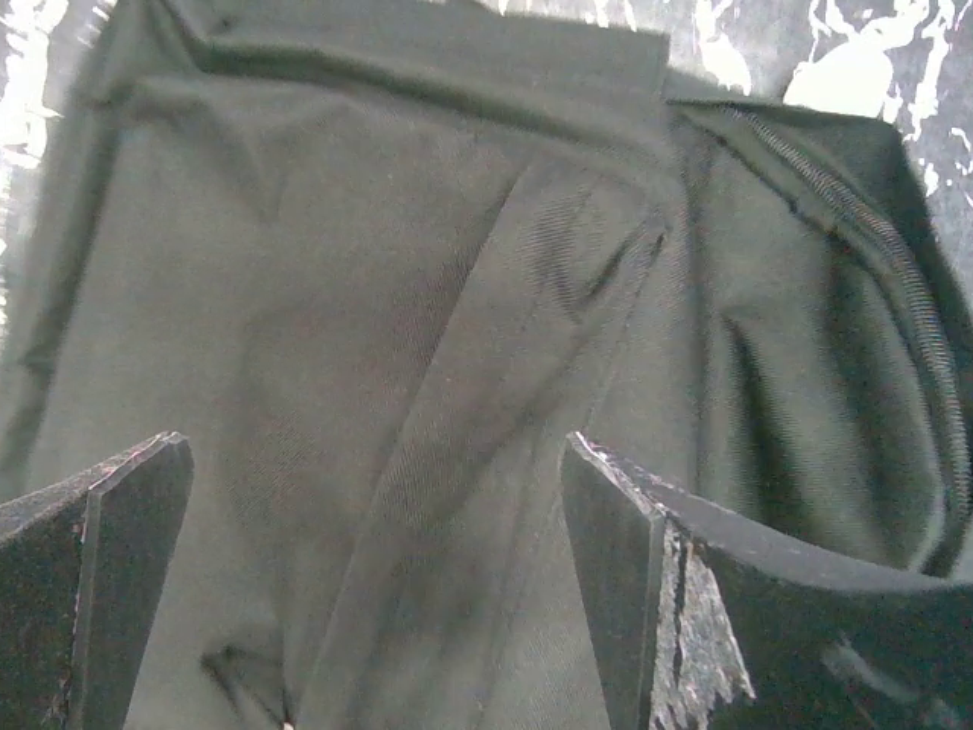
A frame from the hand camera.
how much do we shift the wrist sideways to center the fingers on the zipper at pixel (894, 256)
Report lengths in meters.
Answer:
0.178 to the right
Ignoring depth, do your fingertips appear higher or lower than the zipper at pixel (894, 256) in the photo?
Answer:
lower
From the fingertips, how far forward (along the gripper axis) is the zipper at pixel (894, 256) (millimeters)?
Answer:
91
